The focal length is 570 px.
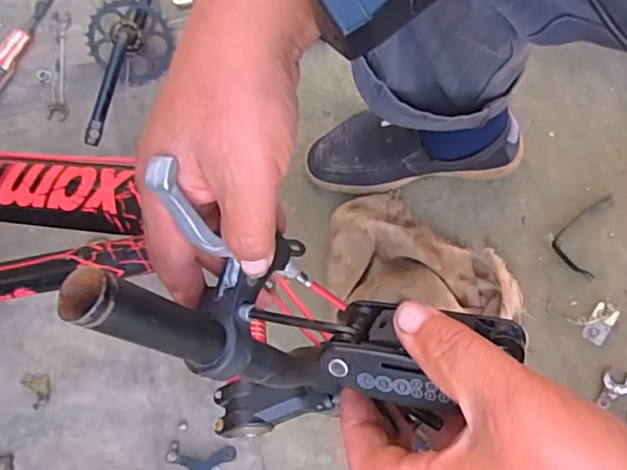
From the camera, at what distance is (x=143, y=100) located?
780 millimetres

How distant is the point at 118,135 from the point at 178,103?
23.13 inches

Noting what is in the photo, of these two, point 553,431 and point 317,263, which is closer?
point 553,431

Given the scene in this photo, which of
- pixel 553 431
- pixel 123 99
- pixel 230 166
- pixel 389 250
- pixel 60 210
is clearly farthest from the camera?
pixel 123 99

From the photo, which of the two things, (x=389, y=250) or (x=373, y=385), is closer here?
(x=373, y=385)

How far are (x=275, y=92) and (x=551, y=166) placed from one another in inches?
22.24

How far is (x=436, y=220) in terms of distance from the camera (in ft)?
2.320

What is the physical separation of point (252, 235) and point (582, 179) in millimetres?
581

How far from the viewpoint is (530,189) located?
27.42 inches

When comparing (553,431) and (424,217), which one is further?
(424,217)

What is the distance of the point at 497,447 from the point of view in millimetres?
198

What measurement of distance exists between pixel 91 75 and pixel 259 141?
646mm

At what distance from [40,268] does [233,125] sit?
1.341 feet

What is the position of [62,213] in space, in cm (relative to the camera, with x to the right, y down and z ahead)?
(-25.3, -2.2, 59.1)

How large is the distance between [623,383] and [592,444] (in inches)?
21.43

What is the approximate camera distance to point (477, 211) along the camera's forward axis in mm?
703

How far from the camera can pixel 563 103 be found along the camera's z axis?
70.9 cm

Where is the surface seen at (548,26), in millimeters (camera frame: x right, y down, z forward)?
(160, -142, 372)

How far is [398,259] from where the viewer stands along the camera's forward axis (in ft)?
2.183

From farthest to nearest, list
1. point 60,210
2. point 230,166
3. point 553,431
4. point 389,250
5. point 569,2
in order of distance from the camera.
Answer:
point 389,250 > point 60,210 > point 569,2 > point 230,166 > point 553,431

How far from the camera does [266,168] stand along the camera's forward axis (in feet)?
0.789

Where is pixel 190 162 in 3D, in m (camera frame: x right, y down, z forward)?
(-0.051, -0.031, 0.241)

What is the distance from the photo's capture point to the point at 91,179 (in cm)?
60.0
